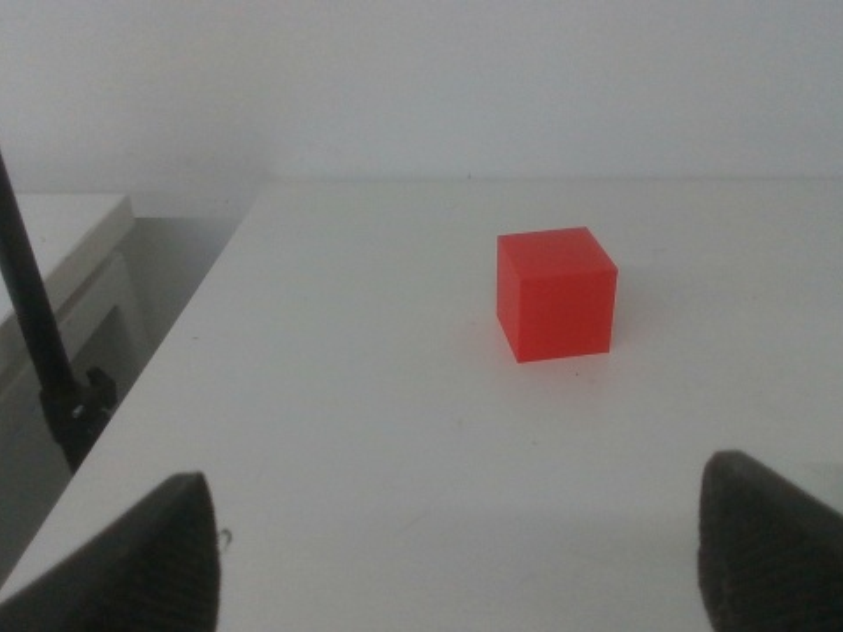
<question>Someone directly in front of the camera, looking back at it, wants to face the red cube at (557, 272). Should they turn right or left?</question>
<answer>left</answer>
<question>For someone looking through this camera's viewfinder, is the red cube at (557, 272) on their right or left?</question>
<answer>right</answer>
